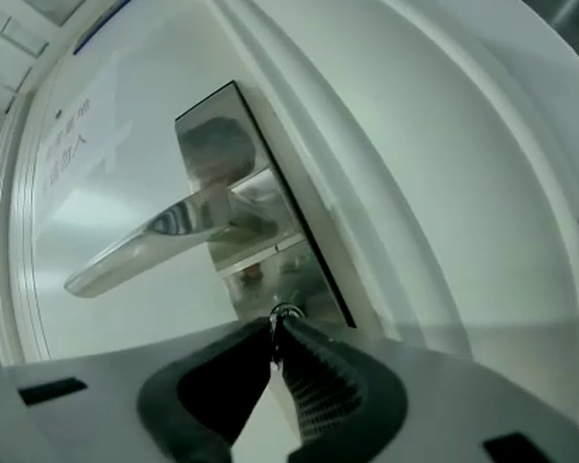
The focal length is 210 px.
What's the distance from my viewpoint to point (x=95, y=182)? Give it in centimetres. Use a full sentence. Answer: Measured from the camera, point (x=95, y=182) is 20.1 cm away.
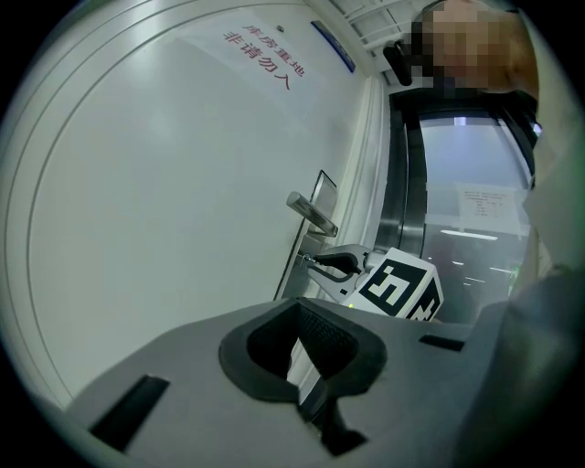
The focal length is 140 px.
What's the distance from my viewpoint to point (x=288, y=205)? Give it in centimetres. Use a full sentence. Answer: Measured from the camera, point (x=288, y=205) is 18.2 cm away.
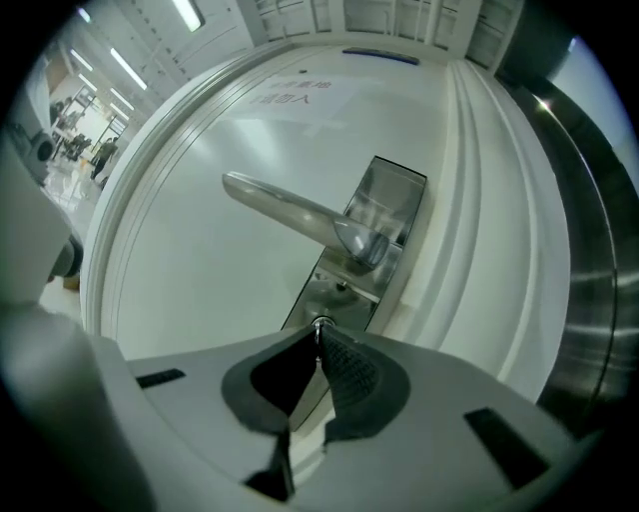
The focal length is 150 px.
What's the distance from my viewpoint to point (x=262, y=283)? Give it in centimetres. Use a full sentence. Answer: Measured from the camera, point (x=262, y=283) is 14.8 cm away.
